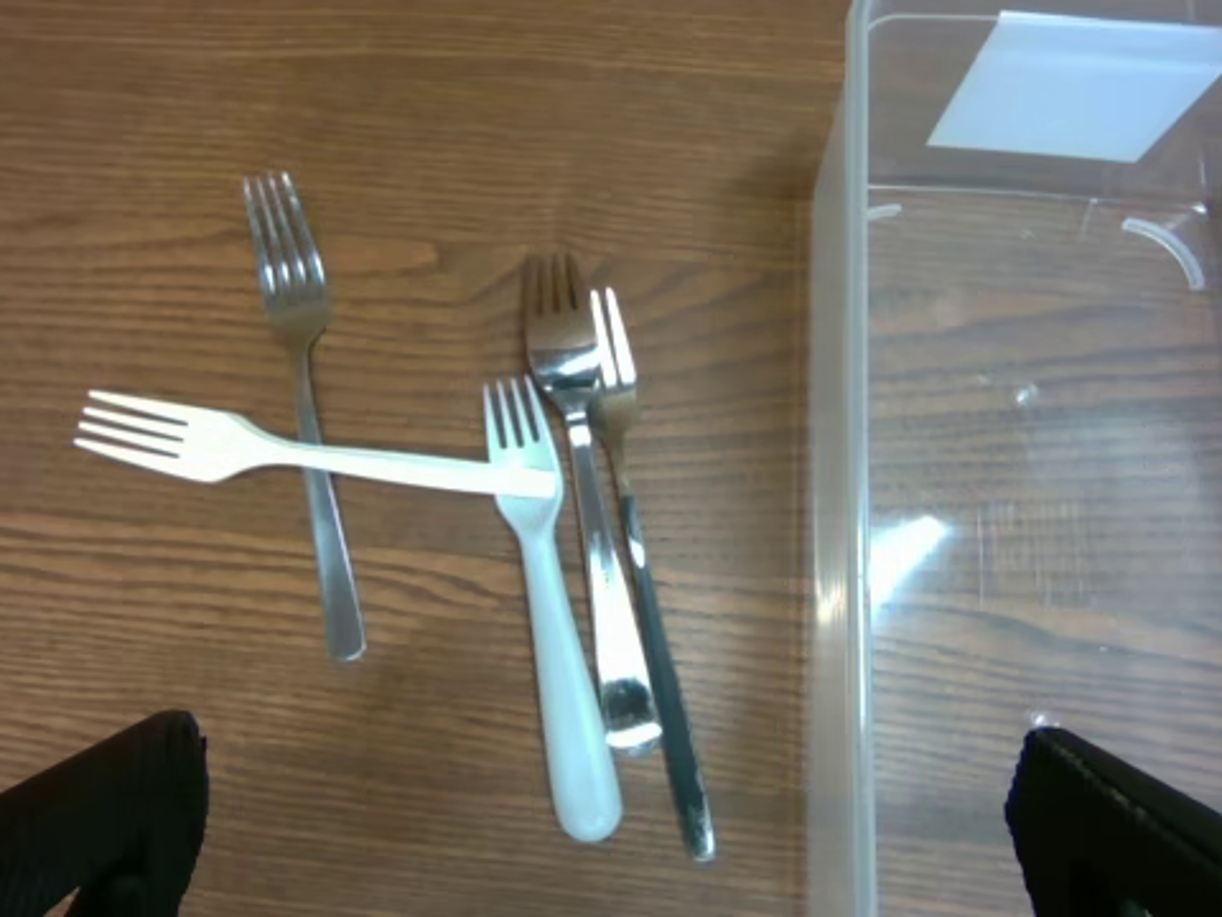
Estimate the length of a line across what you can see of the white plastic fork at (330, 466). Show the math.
Actual size ≈ 15.8 cm
Edge pixels: (80, 423), (486, 493)
Apparent size = √((486 − 80)² + (493 − 423)²) = 412 px
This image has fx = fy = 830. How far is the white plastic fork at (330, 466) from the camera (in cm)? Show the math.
Distance = focal length × actual size ÷ apparent size = 830 × 15.8 ÷ 412 = 31.8 cm
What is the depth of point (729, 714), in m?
0.287
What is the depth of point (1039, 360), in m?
0.318
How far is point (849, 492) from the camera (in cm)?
21.3
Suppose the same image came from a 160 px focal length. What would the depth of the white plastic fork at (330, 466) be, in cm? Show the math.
Distance = focal length × actual size ÷ apparent size = 160 × 15.8 ÷ 412 = 6.1 cm
